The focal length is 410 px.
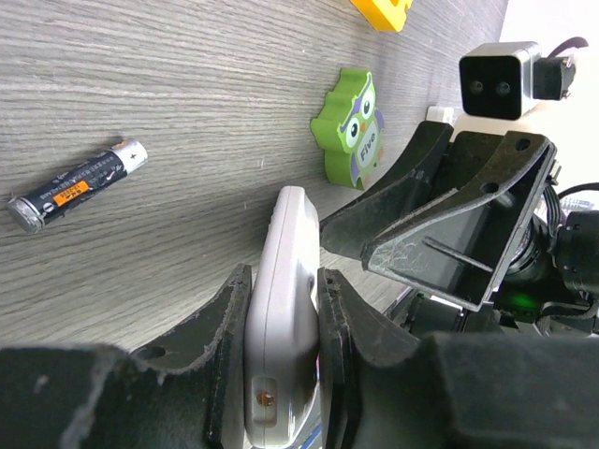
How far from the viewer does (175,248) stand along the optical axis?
0.548 ft

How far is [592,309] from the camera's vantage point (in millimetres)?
293

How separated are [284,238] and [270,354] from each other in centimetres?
5.1

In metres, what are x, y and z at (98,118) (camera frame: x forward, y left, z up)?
(0.125, 0.063, 0.033)

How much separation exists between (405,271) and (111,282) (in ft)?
0.438

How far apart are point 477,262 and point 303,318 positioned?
14.1 cm

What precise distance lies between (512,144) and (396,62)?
0.443ft

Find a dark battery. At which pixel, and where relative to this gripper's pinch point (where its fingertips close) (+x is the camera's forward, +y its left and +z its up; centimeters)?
(77,185), offset (-3.3, 6.1, 3.0)

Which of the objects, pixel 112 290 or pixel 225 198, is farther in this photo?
pixel 225 198

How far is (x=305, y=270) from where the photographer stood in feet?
0.443

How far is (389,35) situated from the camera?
293mm

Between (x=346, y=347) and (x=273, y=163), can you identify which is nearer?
(x=346, y=347)

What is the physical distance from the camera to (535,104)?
249 mm

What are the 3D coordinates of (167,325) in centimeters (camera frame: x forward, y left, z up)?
(17.5, 5.8, -4.4)

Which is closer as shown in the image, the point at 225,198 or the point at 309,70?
the point at 225,198

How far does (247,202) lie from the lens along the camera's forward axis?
20.0 centimetres

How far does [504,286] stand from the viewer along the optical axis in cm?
33.1

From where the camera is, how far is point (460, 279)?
224 mm

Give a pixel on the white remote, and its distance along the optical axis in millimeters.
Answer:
(283, 281), 122 millimeters
